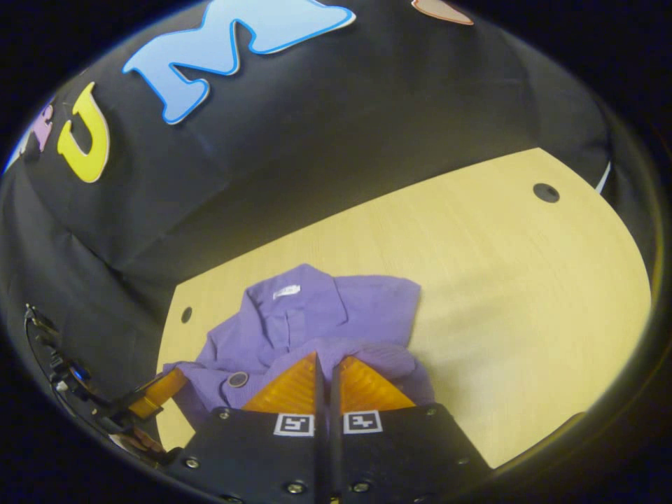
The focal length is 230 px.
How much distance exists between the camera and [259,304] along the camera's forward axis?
37.9cm

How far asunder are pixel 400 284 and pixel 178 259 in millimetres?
594

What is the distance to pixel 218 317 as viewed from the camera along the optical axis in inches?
16.97

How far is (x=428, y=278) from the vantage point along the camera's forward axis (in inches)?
11.53

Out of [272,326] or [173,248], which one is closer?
[272,326]

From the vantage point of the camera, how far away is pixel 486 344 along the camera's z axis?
19.8cm

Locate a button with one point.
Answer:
[238, 379]

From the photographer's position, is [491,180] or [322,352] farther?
[491,180]

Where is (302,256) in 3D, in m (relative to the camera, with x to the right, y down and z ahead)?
(-0.066, 0.010, 0.437)

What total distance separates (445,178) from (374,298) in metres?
0.314

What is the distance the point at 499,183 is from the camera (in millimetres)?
327

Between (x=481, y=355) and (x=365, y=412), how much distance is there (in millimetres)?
209

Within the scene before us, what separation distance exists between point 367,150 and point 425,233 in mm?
187

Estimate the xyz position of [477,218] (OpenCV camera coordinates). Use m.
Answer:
(0.230, -0.064, 0.313)

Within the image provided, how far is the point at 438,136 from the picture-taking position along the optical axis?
32.9 centimetres

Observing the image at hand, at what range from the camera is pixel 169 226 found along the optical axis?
0.443 meters

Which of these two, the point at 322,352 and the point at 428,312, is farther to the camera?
the point at 428,312

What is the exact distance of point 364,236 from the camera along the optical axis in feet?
1.303
